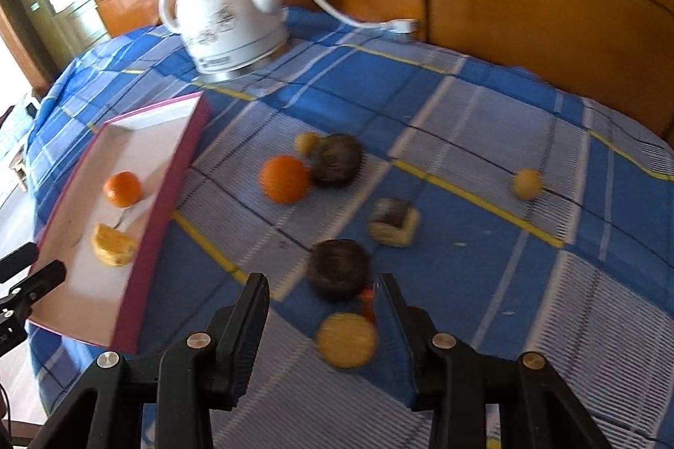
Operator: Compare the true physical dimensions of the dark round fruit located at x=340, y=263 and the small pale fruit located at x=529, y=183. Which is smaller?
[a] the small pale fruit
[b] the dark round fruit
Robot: a
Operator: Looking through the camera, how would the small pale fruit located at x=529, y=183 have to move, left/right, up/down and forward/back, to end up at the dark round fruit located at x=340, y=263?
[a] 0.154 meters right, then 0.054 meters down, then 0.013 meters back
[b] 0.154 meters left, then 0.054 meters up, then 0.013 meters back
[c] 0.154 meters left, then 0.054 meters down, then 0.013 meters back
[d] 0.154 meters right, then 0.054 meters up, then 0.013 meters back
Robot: c
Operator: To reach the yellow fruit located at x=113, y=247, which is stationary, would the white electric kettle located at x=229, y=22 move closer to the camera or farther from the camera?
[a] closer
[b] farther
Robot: a
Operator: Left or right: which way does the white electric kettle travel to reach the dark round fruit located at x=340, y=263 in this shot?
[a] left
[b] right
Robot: b
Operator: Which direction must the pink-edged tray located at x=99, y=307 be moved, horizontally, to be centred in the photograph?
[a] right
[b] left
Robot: a
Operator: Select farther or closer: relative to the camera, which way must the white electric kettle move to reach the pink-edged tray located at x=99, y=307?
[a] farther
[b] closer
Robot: b
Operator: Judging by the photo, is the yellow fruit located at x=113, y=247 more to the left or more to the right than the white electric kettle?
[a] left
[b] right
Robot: a
